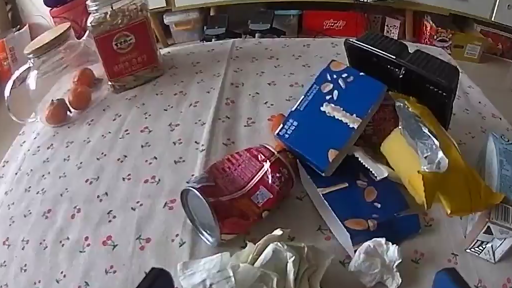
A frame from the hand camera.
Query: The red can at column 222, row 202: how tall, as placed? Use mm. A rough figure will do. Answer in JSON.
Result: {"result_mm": 48}
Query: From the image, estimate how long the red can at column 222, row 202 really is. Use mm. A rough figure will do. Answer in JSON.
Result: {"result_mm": 99}
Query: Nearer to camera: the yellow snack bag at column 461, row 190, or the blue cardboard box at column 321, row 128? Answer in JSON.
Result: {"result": "yellow snack bag"}
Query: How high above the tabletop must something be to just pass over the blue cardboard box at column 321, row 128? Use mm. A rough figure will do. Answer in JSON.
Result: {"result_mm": 80}
